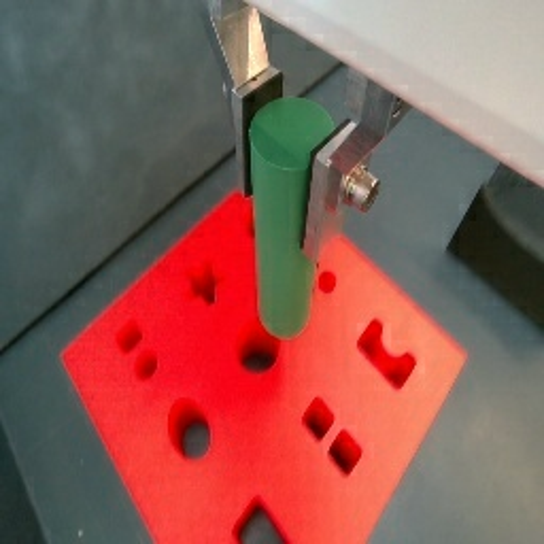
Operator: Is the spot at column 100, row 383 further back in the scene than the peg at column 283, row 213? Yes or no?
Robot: Yes.
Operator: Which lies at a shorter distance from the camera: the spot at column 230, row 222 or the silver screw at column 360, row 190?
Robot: silver screw at column 360, row 190
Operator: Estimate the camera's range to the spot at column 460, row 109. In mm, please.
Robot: 65
